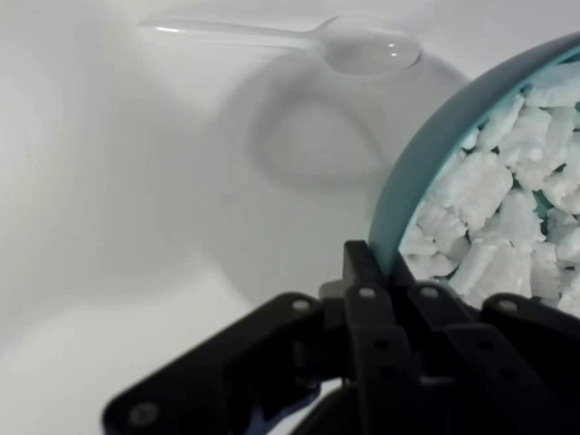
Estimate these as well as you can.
From the look of it, the point at (374, 289) is 13 cm from the camera.
The point at (317, 101) appears at a camera distance of 26 cm.
Looking through the camera, the point at (244, 206) is about 27 cm away.
The point at (194, 274) lies at roughly 27 cm from the camera.
Out of the point at (533, 135) and the point at (461, 61), the one further from the camera is the point at (461, 61).
Along the camera's viewing axis, the point at (260, 273) is 28 cm out.
